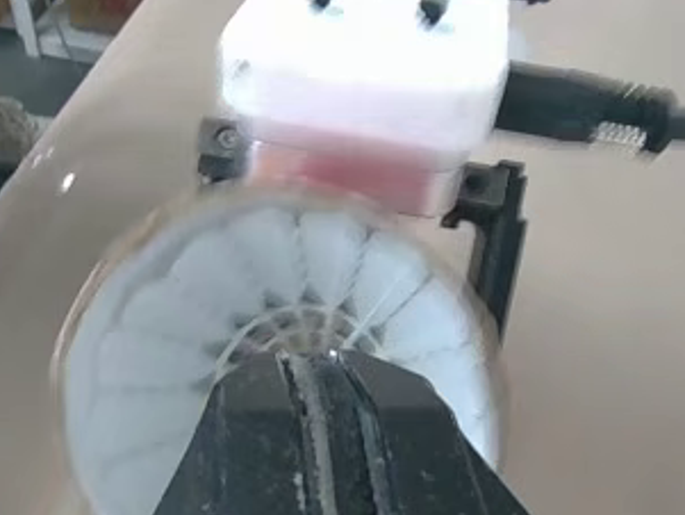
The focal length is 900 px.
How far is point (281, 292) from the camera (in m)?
0.142
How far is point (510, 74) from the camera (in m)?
0.158
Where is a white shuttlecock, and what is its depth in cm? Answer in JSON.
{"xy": [242, 272], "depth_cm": 13.9}
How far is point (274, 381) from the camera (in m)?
0.079
